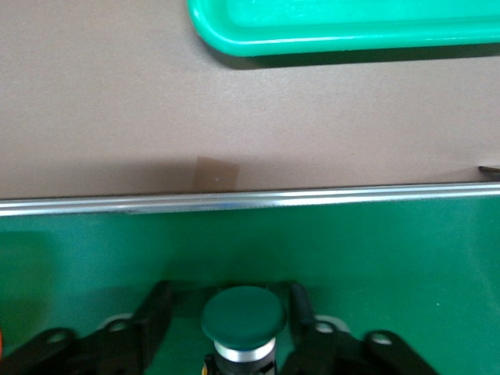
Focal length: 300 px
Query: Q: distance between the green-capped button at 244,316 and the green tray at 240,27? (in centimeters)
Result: 16.2 cm
